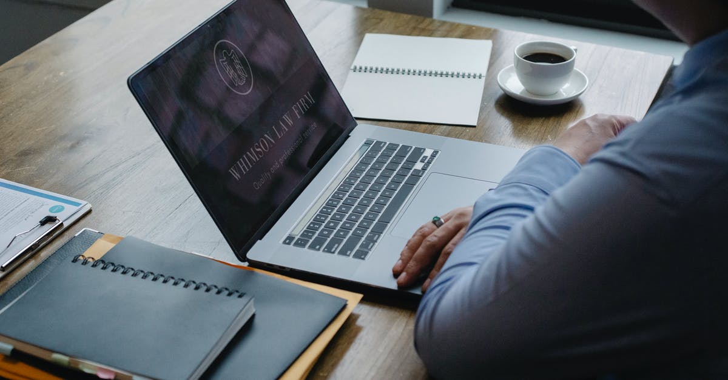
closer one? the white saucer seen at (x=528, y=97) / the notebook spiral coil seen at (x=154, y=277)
notebook spiral coil

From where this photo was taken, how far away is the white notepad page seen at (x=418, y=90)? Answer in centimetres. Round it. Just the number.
169

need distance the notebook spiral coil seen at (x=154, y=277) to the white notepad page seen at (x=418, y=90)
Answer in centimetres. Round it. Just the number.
63

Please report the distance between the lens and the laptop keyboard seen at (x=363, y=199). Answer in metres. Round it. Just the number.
1.39

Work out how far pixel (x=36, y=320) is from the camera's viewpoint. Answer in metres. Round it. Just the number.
1.16

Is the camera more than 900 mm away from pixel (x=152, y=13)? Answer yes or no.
Yes

